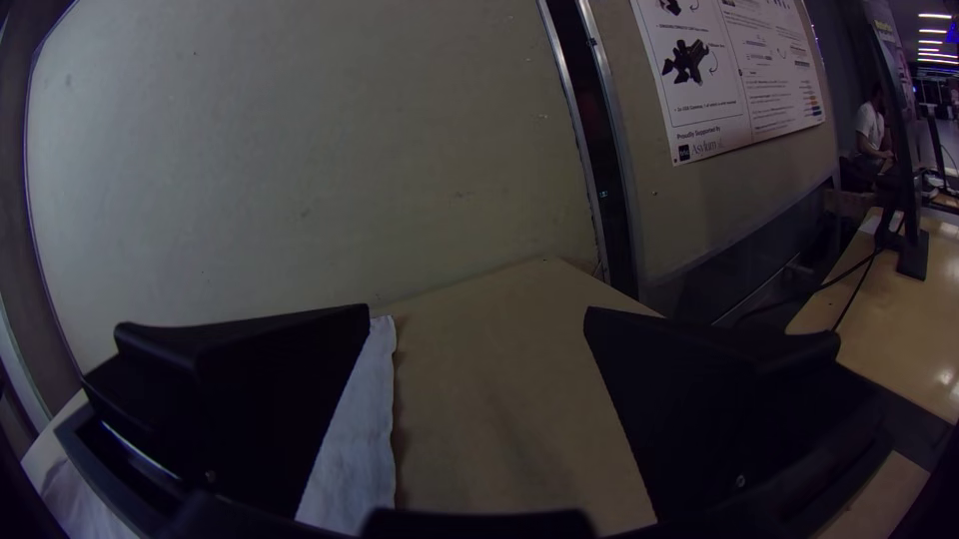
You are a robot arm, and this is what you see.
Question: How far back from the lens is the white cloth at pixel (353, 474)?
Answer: 0.204 metres.

